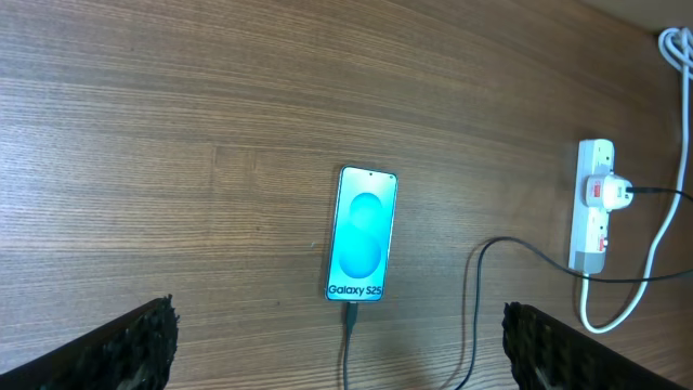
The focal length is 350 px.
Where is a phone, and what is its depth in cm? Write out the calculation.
Pixel: (366, 191)
Edges: (354, 300), (369, 170)
Size in the image = √((369 − 354)² + (300 − 170)²) = 131 px
Actual size ≈ 14.4 cm
Distance = focal length × actual size / size in the image = 350 × 14.4 / 131 = 38.5 cm
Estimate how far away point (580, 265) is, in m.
0.533
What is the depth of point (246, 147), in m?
0.343
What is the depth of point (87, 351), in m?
0.065
